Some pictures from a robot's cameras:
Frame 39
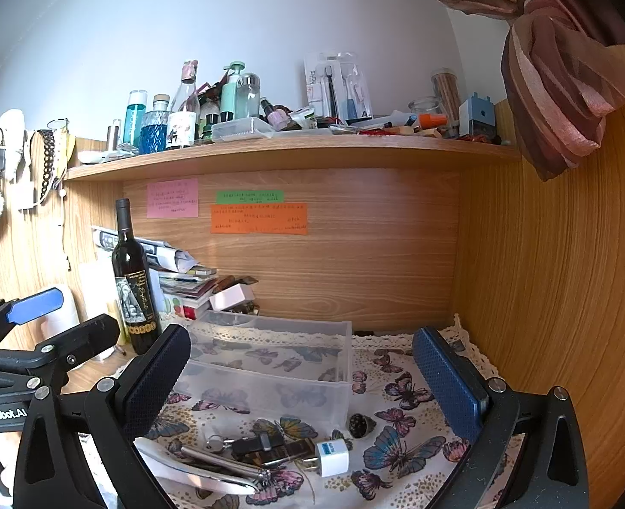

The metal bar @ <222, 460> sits 204 mm from the camera.
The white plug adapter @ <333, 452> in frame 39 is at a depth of 207 mm.
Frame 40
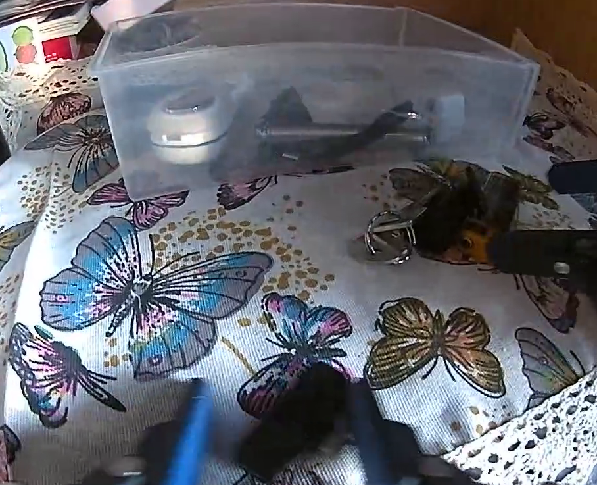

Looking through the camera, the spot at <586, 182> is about 184 mm away.
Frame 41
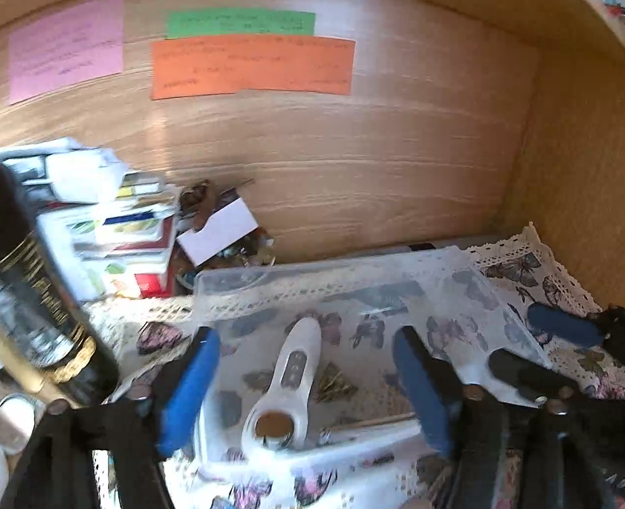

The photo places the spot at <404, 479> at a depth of 173 mm.
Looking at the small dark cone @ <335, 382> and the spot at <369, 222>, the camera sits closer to the small dark cone @ <335, 382>.
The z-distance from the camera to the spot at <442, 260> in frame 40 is 173 mm.
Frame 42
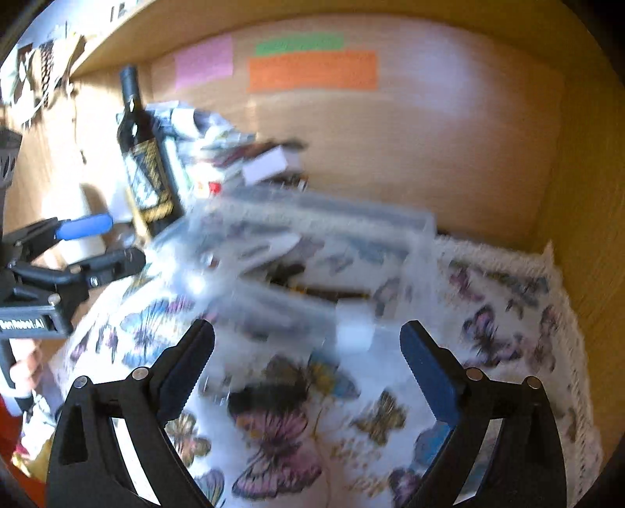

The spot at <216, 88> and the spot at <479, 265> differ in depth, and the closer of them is the spot at <479, 265>.
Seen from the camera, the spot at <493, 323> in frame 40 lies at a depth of 147 mm.
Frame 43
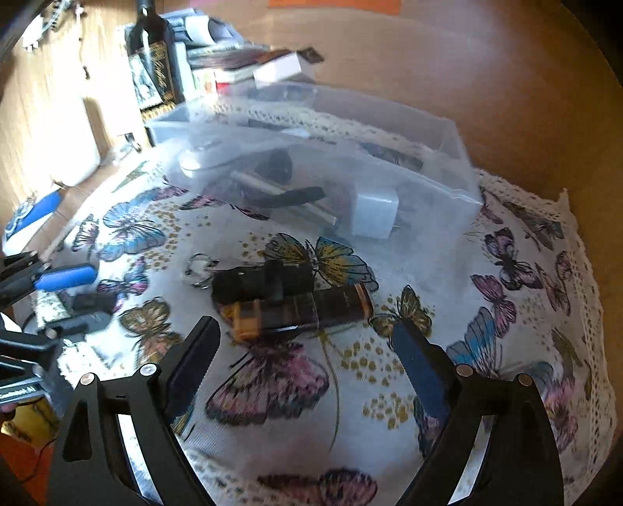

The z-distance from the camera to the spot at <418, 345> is 83 mm.
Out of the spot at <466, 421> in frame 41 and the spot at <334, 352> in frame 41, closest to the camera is the spot at <466, 421> in frame 41.
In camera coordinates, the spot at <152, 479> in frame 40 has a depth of 68 mm.
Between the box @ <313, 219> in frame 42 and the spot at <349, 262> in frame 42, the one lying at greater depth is the box @ <313, 219> in frame 42.
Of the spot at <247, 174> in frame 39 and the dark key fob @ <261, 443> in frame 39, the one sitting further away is the spot at <247, 174> in frame 39.
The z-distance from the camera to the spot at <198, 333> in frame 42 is 92 mm.
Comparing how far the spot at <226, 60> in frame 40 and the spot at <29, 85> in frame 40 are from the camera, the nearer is the spot at <226, 60> in frame 40.
